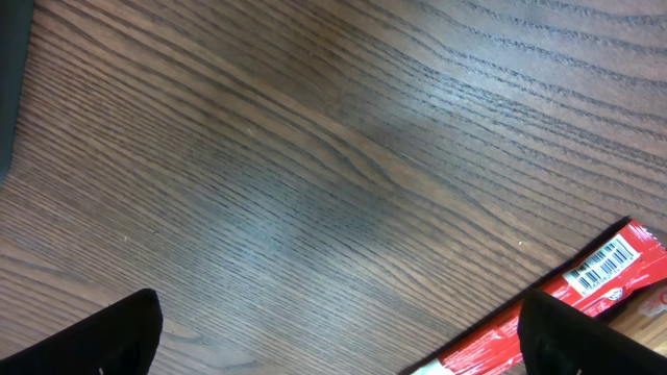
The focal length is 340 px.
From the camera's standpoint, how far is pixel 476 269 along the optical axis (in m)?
0.182

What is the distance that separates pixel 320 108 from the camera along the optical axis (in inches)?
6.27

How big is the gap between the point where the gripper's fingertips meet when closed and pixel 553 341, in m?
0.053

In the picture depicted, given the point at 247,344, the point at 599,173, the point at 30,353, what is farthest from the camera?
the point at 247,344

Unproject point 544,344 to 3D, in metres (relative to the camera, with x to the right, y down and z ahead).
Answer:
(0.047, 0.035, 0.075)

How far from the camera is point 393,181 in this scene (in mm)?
169

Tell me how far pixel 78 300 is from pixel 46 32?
0.159 meters

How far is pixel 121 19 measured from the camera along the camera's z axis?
0.501 ft

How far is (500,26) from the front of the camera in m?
0.141

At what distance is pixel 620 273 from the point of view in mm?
169

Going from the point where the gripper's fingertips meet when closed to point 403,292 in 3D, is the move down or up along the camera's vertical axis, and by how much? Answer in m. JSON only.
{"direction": "down", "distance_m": 0.025}

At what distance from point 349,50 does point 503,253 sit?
0.130m

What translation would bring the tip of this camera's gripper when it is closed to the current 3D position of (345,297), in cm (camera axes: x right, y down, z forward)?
(0.7, 2.9, 10.1)

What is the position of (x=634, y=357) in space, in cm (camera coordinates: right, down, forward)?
(5.3, 3.0, 5.9)

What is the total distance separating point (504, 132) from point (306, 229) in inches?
4.28

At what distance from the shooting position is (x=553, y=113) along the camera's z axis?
0.151 m

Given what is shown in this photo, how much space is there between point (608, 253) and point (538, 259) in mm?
32

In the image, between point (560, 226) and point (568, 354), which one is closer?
point (568, 354)

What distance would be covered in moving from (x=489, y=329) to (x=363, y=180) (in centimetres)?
11.4

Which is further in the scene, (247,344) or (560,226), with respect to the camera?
(247,344)

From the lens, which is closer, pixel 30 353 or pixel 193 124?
pixel 30 353

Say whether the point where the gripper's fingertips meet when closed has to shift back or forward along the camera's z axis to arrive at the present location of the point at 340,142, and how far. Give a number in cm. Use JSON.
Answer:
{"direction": "forward", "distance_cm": 6.9}

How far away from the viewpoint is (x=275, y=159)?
170mm

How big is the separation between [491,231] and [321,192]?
0.295ft

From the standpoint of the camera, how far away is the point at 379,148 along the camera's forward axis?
0.537 ft

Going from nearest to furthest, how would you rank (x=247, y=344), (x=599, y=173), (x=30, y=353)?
(x=30, y=353) → (x=599, y=173) → (x=247, y=344)

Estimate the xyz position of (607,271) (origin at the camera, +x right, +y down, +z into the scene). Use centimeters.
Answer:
(13.8, 4.2, 16.9)
